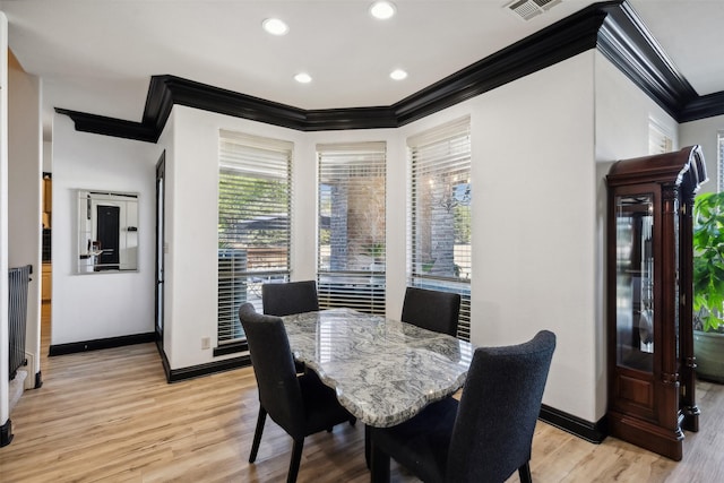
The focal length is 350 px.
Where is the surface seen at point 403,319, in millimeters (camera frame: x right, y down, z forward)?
(327, 618, 2734)

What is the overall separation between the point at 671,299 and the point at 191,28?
369 centimetres

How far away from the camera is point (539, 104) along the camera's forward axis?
2609mm

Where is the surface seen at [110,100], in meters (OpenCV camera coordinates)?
(-2.66, -1.50, 3.65)

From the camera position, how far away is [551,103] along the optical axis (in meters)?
2.54

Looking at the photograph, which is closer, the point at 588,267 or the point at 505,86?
the point at 588,267

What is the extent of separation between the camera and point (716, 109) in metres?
3.50

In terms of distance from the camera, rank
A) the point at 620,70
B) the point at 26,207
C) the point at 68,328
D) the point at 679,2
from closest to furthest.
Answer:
1. the point at 679,2
2. the point at 620,70
3. the point at 26,207
4. the point at 68,328

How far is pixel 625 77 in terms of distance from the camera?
8.72ft

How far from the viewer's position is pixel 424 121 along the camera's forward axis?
11.9 feet

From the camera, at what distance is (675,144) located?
12.1ft

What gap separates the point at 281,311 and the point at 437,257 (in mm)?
1624

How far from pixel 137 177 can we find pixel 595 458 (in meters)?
5.39

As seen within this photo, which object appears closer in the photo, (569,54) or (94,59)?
(569,54)

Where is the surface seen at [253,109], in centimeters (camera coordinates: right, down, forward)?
(-116, -142, 371)

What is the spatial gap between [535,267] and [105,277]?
477cm

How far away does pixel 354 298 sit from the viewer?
13.3 feet

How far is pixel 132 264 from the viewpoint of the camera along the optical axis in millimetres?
4410

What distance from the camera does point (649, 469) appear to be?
2062 millimetres

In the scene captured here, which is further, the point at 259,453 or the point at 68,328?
the point at 68,328

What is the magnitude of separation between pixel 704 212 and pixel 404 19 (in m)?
3.20

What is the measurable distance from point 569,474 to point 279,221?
332 cm

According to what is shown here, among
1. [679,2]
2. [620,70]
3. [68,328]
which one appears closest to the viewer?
[679,2]
